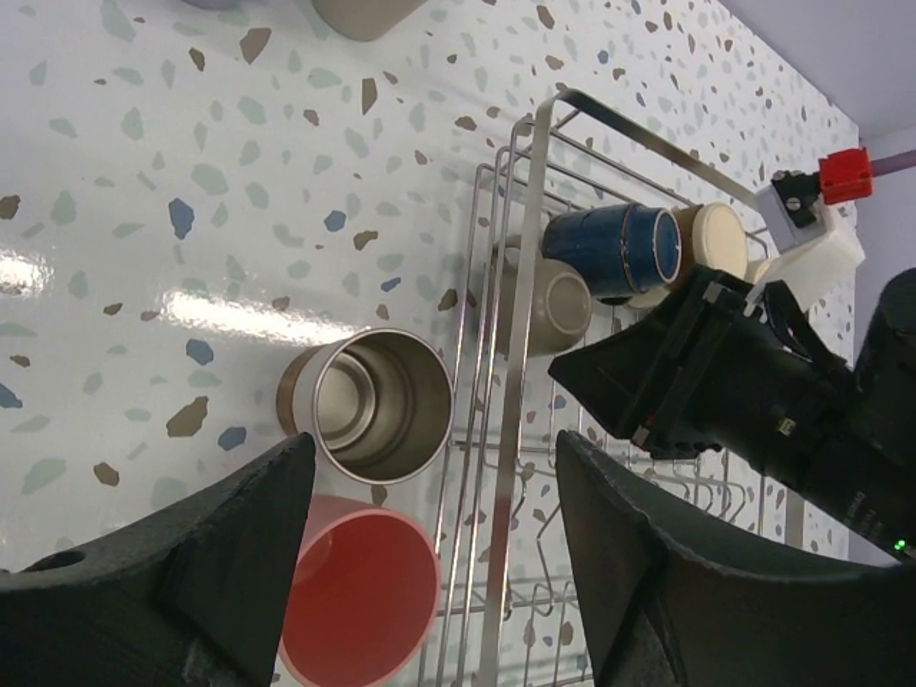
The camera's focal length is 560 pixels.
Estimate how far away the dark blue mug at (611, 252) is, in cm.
37.8
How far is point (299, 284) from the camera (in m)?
0.338
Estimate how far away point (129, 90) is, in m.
0.290
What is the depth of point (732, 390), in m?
0.261
